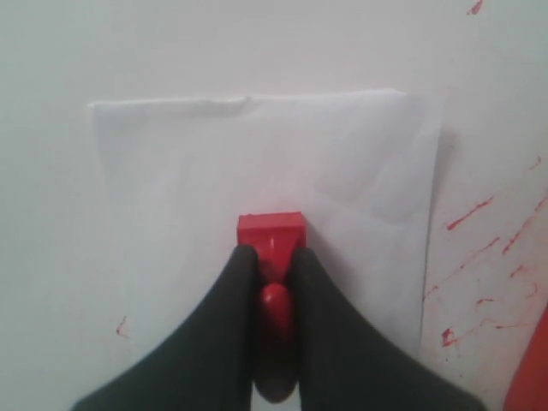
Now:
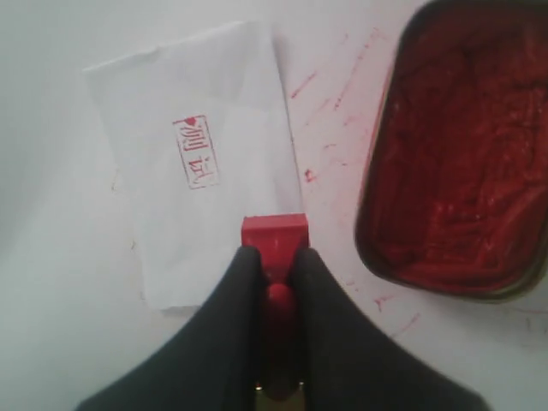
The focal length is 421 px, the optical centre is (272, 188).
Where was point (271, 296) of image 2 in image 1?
moved
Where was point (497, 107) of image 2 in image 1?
out of view
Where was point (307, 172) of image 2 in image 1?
[446, 333]
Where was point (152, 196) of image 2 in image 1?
hidden
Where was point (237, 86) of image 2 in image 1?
[370, 201]
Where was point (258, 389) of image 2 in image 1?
moved
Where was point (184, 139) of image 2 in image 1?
hidden
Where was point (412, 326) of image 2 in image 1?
out of view
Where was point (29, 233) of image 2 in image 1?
out of view
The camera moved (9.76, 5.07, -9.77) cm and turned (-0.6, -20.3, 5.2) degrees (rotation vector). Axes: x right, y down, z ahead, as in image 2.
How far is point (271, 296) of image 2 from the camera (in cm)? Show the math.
In image 1: it moved, so can't triangulate
Depth by eye ≈ 10.6 cm
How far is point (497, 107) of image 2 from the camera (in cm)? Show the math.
In image 1: out of view, so can't triangulate
Depth by eye ≈ 18.3 cm
